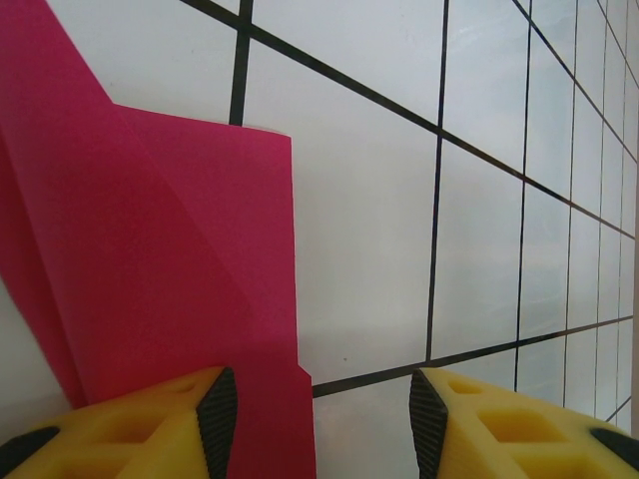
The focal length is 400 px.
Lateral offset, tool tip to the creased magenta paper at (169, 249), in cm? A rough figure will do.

3 cm to the left

